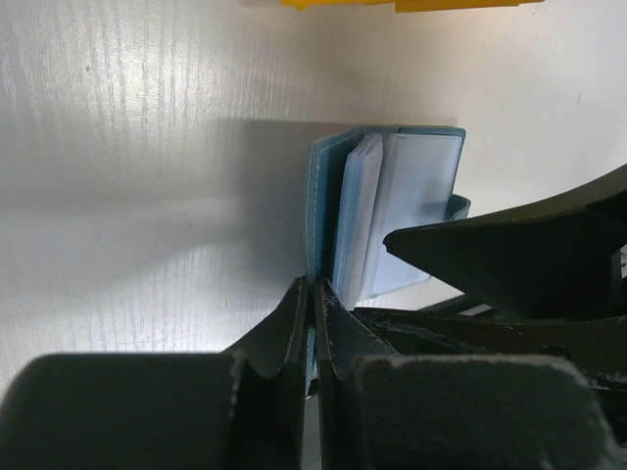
nearer to lens (pixel column 265, row 191 / pixel column 587, row 362): pixel column 587, row 362
pixel column 323, row 55 distance from lens (cm): 16
pixel column 294, row 269 distance from lens (cm): 19
pixel column 264, row 47 camera distance (cm): 14
camera range to pixel column 387, row 439 (cm): 3
line length pixel column 587, row 362 to pixel column 464, row 319 (cm): 4
pixel column 464, row 319 depth (from camera) (cm): 13
pixel column 323, row 55–pixel column 265, row 191 distance (cm): 6
